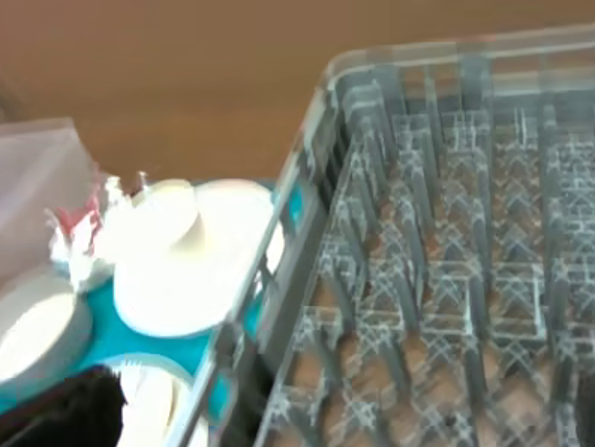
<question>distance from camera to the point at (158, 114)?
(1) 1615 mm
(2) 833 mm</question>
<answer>(2)</answer>
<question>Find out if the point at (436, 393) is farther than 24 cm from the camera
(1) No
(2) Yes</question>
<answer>(2)</answer>
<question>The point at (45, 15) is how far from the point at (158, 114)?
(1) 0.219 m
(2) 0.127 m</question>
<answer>(1)</answer>
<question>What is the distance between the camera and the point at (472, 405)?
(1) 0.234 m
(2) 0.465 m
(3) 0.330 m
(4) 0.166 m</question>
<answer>(3)</answer>
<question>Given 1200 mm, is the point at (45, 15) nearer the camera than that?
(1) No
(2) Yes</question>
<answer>(2)</answer>
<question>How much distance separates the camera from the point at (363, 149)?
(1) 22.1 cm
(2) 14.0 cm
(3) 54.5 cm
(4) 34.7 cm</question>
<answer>(3)</answer>
